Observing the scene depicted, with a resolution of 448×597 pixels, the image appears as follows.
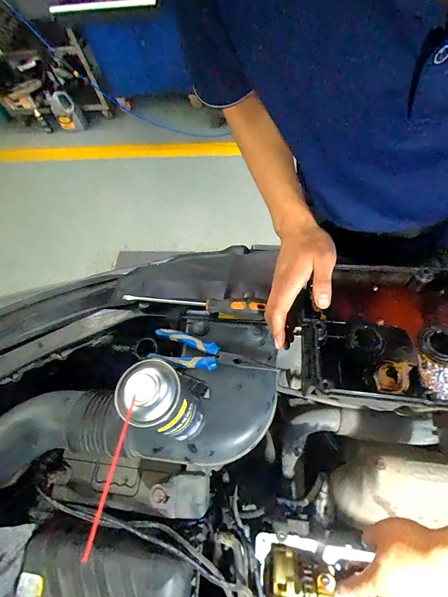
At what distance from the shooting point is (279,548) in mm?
469

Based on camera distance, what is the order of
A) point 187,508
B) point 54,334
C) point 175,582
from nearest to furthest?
point 175,582 → point 187,508 → point 54,334

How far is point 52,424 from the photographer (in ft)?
1.425

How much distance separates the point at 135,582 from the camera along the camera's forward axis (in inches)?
15.30

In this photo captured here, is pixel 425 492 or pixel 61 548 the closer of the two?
pixel 61 548

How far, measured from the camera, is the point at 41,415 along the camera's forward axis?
438 mm

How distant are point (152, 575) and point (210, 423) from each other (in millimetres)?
209

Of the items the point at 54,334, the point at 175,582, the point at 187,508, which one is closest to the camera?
the point at 175,582

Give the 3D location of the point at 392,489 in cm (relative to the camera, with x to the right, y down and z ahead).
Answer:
(30.6, 34.7, 53.7)

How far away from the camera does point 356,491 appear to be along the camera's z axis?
1.795ft

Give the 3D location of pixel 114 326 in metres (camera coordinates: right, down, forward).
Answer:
(-0.186, 0.047, 0.503)

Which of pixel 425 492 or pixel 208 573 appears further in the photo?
pixel 425 492

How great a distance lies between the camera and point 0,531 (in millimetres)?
428

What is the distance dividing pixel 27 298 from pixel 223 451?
413 millimetres

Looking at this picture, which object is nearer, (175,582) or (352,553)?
(175,582)

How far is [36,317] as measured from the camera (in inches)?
19.72

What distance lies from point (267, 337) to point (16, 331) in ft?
1.346

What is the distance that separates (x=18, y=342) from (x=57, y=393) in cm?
11.2

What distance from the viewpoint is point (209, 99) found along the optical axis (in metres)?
0.391

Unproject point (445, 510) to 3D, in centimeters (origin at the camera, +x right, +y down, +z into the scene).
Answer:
(38.3, 36.7, 51.0)

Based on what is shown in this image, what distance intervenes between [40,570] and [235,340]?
41.1 centimetres

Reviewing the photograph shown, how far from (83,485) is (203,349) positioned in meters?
0.324

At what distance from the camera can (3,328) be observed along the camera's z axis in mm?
485
